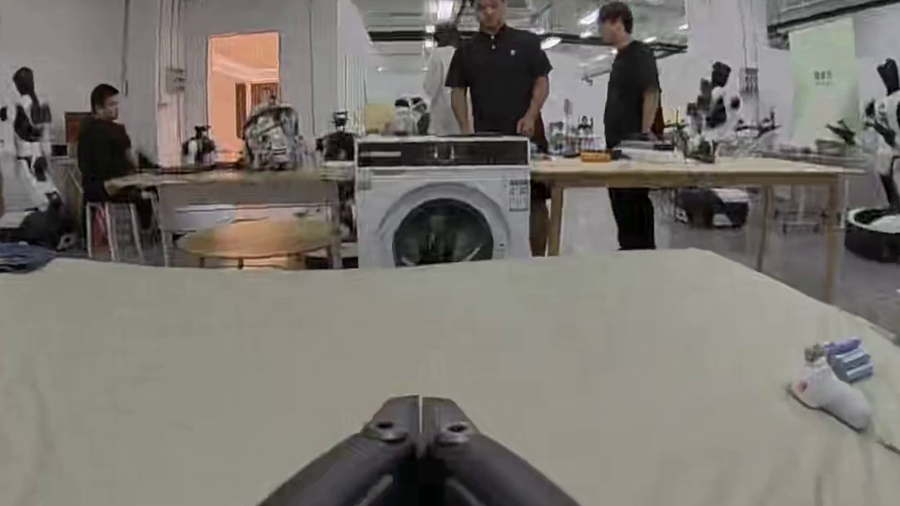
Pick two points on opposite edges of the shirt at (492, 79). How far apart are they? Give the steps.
True span: about 55.6 cm
Edges: (473, 116), (520, 30)
Span in the image = sqrt((520 - 473)^2 + (116 - 30)^2) = 98 px
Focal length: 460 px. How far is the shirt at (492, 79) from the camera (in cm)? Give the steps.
Depth = focal length * true span / span in the image = 460 * 55.6 / 98 = 261.0 cm
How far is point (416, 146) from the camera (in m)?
1.525
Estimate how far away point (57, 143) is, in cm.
439.7
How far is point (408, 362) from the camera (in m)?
0.611
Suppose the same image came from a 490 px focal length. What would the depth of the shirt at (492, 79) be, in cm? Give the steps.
Depth = focal length * true span / span in the image = 490 * 55.6 / 98 = 278.0 cm
